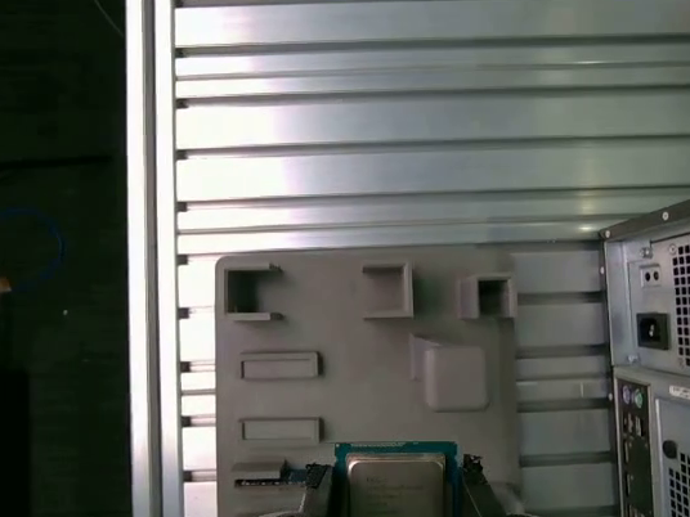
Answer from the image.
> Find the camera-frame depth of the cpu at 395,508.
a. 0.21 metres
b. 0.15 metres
b
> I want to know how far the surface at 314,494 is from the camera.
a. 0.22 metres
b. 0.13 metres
b
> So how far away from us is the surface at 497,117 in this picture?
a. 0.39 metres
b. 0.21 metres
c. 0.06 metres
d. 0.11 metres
a
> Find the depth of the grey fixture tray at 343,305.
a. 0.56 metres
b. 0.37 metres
b
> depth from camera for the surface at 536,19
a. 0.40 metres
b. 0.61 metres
a
